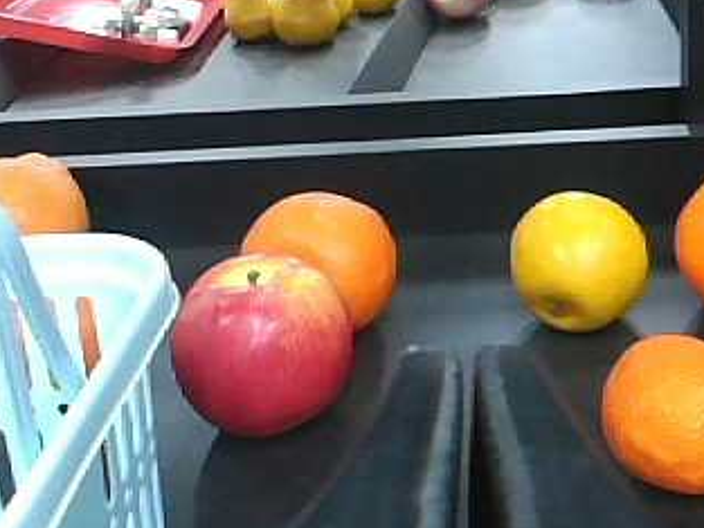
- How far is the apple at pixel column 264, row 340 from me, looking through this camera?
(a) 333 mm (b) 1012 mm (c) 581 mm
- c
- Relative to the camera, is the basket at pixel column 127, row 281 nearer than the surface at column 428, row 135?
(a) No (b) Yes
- b
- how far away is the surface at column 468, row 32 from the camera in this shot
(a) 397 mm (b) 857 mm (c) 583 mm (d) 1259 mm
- d
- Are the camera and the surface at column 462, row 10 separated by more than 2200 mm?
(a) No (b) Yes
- a
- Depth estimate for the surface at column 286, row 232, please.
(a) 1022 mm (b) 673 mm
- b
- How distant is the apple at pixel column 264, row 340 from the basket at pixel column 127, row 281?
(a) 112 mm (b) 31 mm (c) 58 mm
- a
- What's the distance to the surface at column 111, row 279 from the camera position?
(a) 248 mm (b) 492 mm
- b
